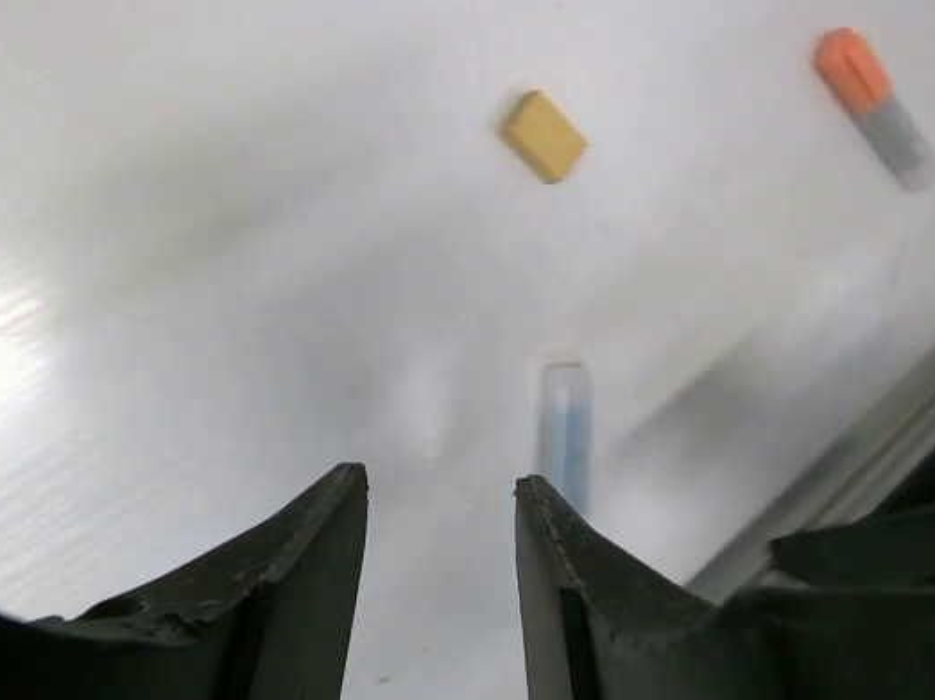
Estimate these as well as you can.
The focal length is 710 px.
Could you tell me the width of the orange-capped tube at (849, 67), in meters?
0.025 meters
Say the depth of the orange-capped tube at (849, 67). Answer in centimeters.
36.7 centimeters
